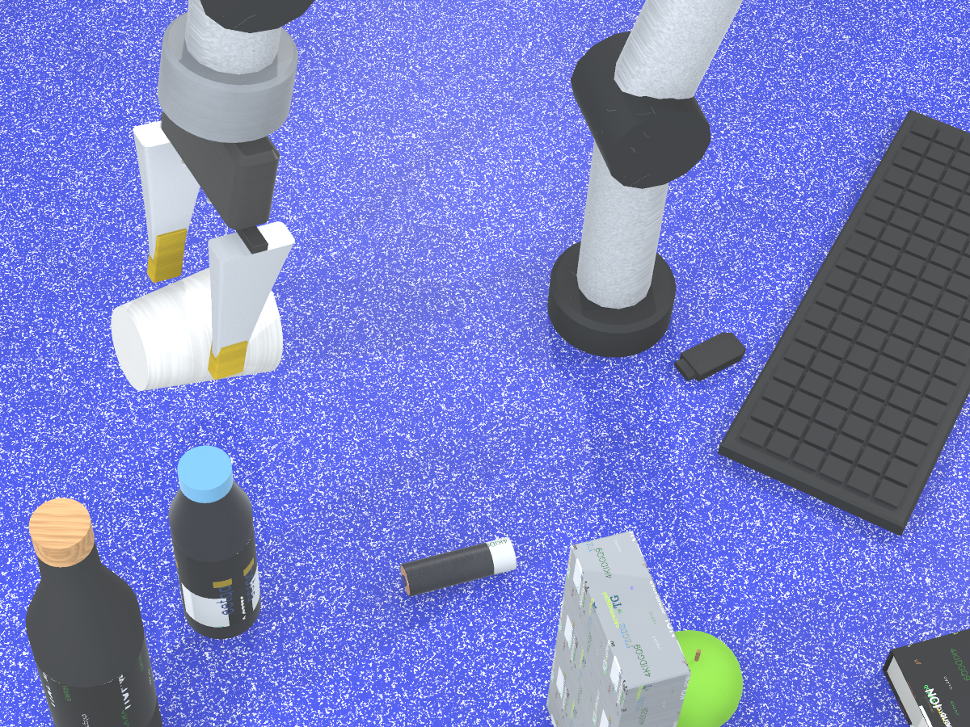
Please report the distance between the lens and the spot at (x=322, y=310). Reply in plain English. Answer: Looks like 132.9 centimeters.
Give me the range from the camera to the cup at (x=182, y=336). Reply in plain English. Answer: I'd say 117.9 centimeters.
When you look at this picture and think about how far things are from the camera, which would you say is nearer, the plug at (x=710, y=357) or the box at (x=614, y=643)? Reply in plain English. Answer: Should be the box.
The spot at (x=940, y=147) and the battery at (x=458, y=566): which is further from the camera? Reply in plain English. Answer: the spot at (x=940, y=147)
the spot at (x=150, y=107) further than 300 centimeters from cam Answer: no
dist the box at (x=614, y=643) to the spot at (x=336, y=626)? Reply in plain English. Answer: Looks like 26.1 centimeters.
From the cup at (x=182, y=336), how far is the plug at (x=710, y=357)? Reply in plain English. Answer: Estimated: 36.4 centimeters.
